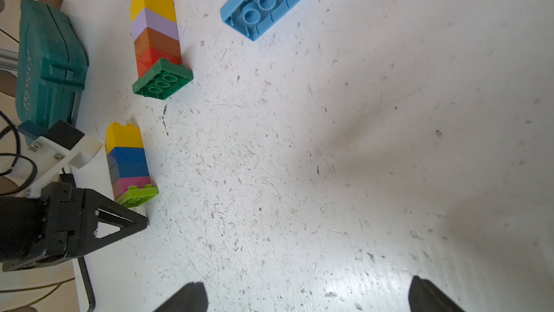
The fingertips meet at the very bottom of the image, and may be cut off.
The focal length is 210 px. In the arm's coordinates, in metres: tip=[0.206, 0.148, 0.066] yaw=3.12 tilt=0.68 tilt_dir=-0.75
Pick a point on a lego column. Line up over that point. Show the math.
Lego column: at (133, 188)
Going straight down, the gripper lands at: (351, 250)
Offset right in the image: about -0.270 m
Offset up in the image: about 0.028 m
Image right, in the arm's axes = (cos(yaw), sin(yaw)) = (cos(3.12), sin(3.12)) = (-1.000, 0.022)
Image up, in the arm's axes = (-sin(yaw), cos(yaw)) = (-0.022, -1.000)
Move = offset right * image right + offset up * image up = -0.270 * (-1.000, 0.022) + 0.028 * (-0.022, -1.000) = (0.269, -0.034) m
New position = tip + move = (0.206, 0.148) + (0.269, -0.034) = (0.475, 0.114) m
Distance to move = sqrt(0.269^2 + (-0.034)^2) = 0.271 m
Lined up already (within 0.02 m)? 0.271 >= 0.02, so no
